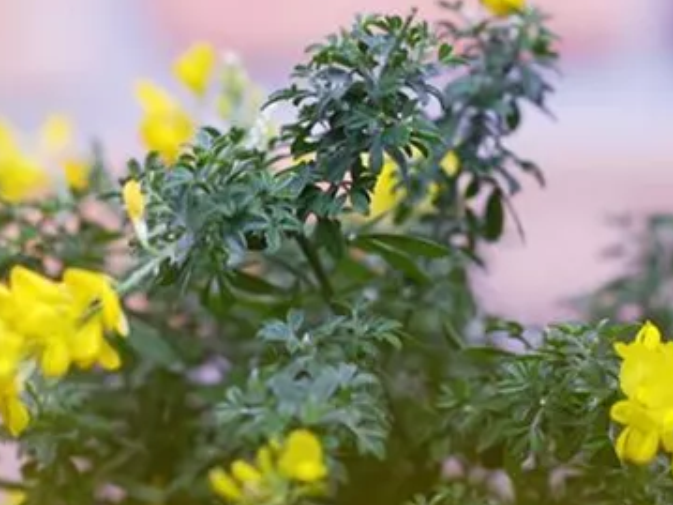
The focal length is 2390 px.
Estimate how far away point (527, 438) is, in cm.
56.8
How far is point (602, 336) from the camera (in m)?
0.571
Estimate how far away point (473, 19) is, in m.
0.663
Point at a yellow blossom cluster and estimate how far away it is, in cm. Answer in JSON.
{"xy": [2, 338], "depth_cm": 53.3}
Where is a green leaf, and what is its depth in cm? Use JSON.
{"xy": [409, 244], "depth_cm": 58.9}
